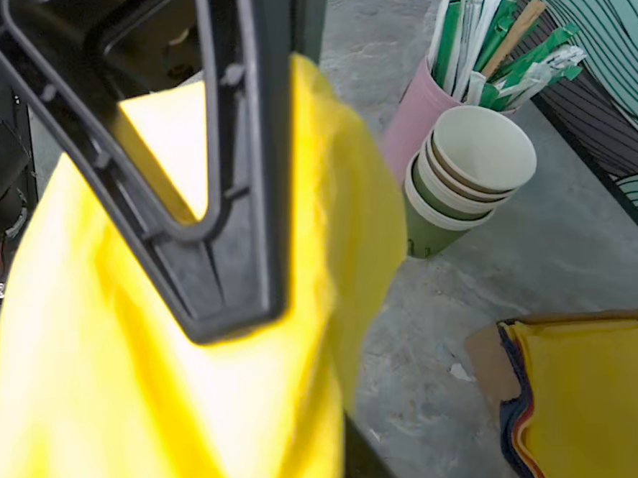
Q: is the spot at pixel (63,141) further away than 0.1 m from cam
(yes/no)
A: no
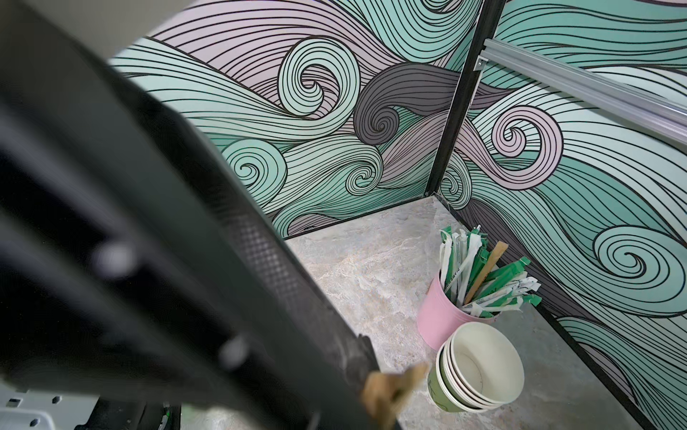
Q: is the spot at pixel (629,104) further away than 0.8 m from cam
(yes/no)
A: no
